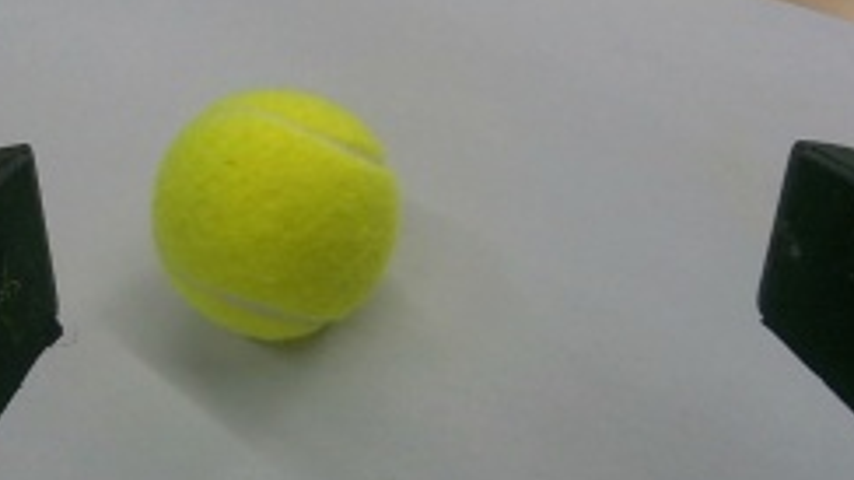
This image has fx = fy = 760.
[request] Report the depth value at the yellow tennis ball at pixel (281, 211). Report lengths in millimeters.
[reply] It's about 173 millimeters away.
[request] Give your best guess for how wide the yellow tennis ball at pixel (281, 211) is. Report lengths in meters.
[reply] Somewhere near 0.060 meters.
